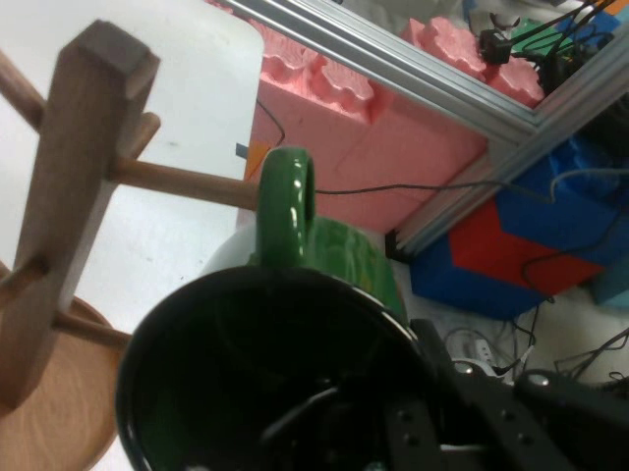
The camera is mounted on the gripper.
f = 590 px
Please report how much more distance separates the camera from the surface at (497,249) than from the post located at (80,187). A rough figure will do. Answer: 105 centimetres
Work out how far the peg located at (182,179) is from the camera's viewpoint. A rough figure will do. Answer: 20 centimetres
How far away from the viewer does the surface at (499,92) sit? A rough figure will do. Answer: 110 centimetres
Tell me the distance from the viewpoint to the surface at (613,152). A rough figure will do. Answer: 116 centimetres
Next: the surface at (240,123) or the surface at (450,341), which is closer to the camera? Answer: The surface at (240,123)
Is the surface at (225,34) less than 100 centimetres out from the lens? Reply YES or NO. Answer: YES
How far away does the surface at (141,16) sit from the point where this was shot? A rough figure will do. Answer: 65 centimetres
